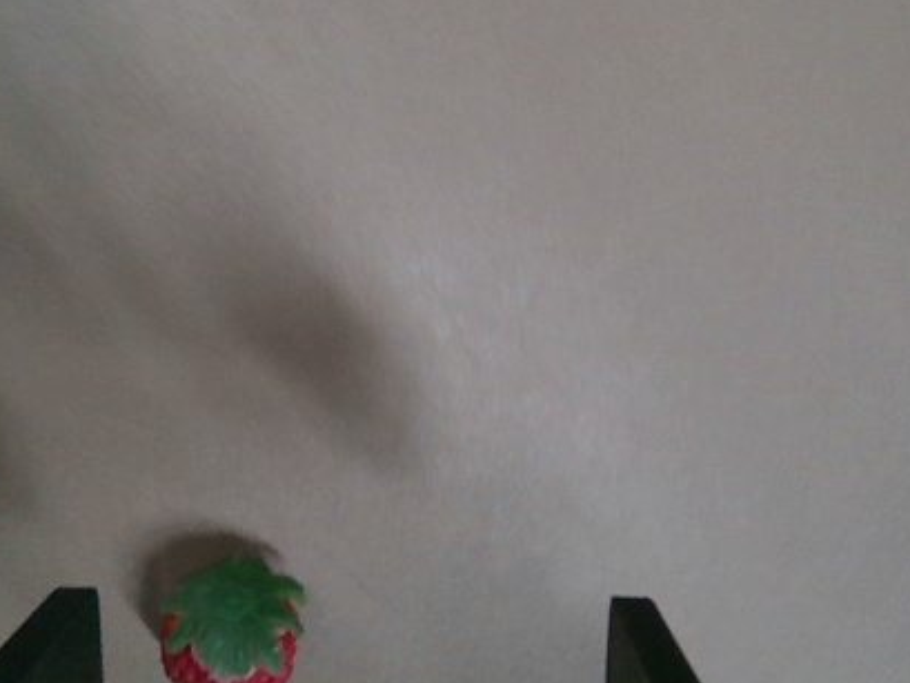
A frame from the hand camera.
Should the end effector go left or right so it's aligned with the strawberry at (232,630)? left
How far forward, along the gripper's axis, is the strawberry at (232,630) from the tips of the jaws (cm)? 1.9 cm
